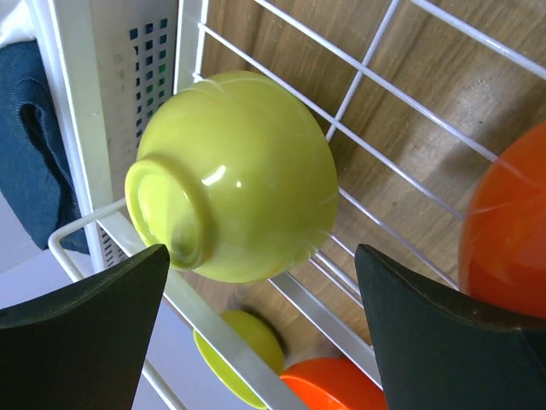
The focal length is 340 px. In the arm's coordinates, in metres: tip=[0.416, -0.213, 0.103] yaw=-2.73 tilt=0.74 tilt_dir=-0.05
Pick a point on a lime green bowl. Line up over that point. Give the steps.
Lime green bowl: at (232, 179)
Spot straight below the gripper: (260, 251)
Offset right in the image ≈ -0.007 m
Offset up in the image ≈ 0.037 m
Image right, in the arm's axes = (cos(yaw), sin(yaw)) = (cos(-2.73), sin(-2.73)) = (-0.916, -0.400)
Image up, in the arm's axes = (-sin(yaw), cos(yaw)) = (0.400, -0.916)
Move = offset right × image right + offset up × image up = -0.007 × (-0.916, -0.400) + 0.037 × (0.400, -0.916) = (0.021, -0.031) m
Goal = tip + move = (0.416, -0.213) + (0.021, -0.031) = (0.437, -0.244) m
Distance to move = √(0.021² + (-0.031)²) = 0.037 m
Lined up before moving (within 0.02 m)? 0.037 ≥ 0.02, so no
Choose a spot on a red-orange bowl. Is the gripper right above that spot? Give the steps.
Red-orange bowl: at (328, 383)
Spot straight below the gripper: (260, 251)
Offset right in the image ≈ 0.023 m
Offset up in the image ≈ -0.141 m
Image right, in the arm's axes = (cos(yaw), sin(yaw)) = (cos(-2.73), sin(-2.73)) = (-0.916, -0.400)
Image up, in the arm's axes = (-sin(yaw), cos(yaw)) = (0.400, -0.916)
Move = offset right × image right + offset up × image up = 0.023 × (-0.916, -0.400) + (-0.141) × (0.400, -0.916) = (-0.077, 0.120) m
Goal = tip + move = (0.416, -0.213) + (-0.077, 0.120) = (0.339, -0.093) m
Distance to move = √((-0.077)² + 0.120²) = 0.143 m
Lined up (within 0.02 m)? 0.143 ≥ 0.02, so no
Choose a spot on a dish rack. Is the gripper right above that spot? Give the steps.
Dish rack: at (118, 55)
Spot straight below the gripper: (260, 251)
Offset right in the image ≈ -0.125 m
Offset up in the image ≈ 0.068 m
Image right, in the arm's axes = (cos(yaw), sin(yaw)) = (cos(-2.73), sin(-2.73)) = (-0.916, -0.400)
Image up, in the arm's axes = (-sin(yaw), cos(yaw)) = (0.400, -0.916)
Move = offset right × image right + offset up × image up = -0.125 × (-0.916, -0.400) + 0.068 × (0.400, -0.916) = (0.142, -0.012) m
Goal = tip + move = (0.416, -0.213) + (0.142, -0.012) = (0.558, -0.225) m
Distance to move = √(0.142² + (-0.012)²) = 0.143 m
Lined up (within 0.02 m)? 0.143 ≥ 0.02, so no
